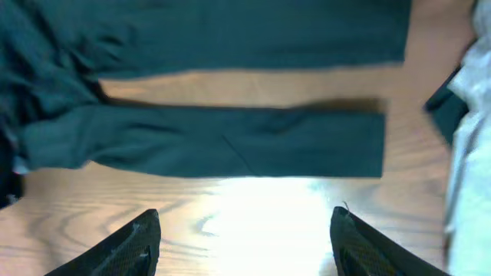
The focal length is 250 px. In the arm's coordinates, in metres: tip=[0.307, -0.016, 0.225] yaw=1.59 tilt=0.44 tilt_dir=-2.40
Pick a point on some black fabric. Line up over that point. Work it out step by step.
Black fabric: pixel (446, 106)
Where the gripper would land: (298, 147)
Gap right in the image ≈ 0.150 m
Gap up in the image ≈ 0.050 m
Image right, in the arm's axes = (cos(yaw), sin(yaw)) = (cos(1.59), sin(1.59)) = (-0.019, 1.000)
Image up, in the arm's axes = (-sin(yaw), cos(yaw)) = (-1.000, -0.019)
Move = gap right * image right + gap up * image up = 0.150 * (-0.019, 1.000) + 0.050 * (-1.000, -0.019) = (-0.053, 0.149) m
Target = tip + move = (0.307, -0.016) + (-0.053, 0.149) = (0.254, 0.133) m
Distance to move = sqrt((-0.053)^2 + 0.149^2) = 0.158 m
Lined up before moving (within 0.02 m)? 0.158 >= 0.02, so no
